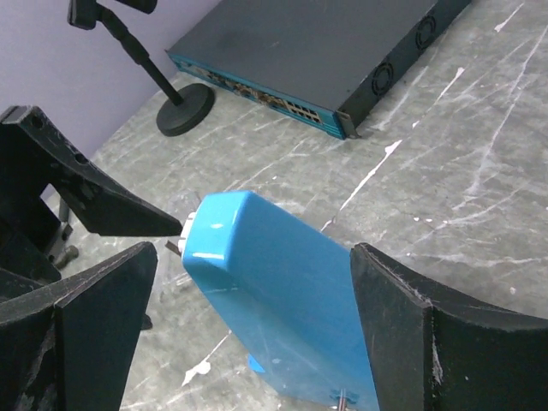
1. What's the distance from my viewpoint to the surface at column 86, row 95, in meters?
It's roughly 0.66 meters from the lens.
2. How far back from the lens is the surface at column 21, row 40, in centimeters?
Depth: 58 centimeters.
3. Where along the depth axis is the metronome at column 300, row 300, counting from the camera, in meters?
Roughly 0.18 meters.
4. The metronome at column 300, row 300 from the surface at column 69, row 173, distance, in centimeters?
Just about 16 centimeters.
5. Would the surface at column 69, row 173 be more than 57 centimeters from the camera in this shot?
Nope.
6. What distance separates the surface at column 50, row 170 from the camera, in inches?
Estimated at 9 inches.
